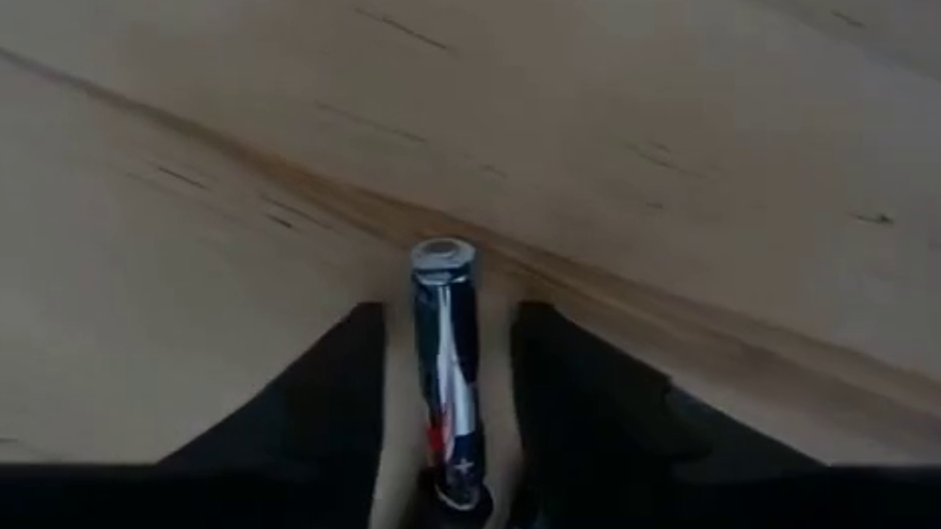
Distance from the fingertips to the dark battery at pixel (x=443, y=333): 1.2 cm.
